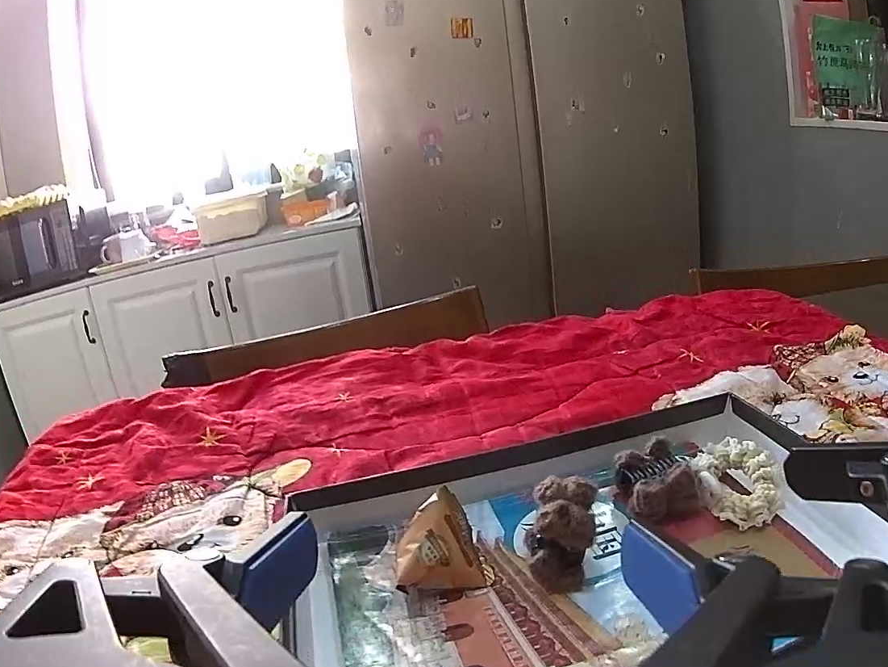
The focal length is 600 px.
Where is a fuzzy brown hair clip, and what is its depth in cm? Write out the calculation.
Position in the image: (560, 537)
Edge pixels: (531, 528), (593, 540)
Apparent span = sqrt((593 - 531)**2 + (540 - 528)**2) = 63 px
True span ~ 3.1 cm
Distance from the camera = focal length * true span / apparent span = 600 * 3.1 / 63 = 29.5 cm
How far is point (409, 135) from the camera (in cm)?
135.4
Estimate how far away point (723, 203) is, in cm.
154.1
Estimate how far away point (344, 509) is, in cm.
36.3
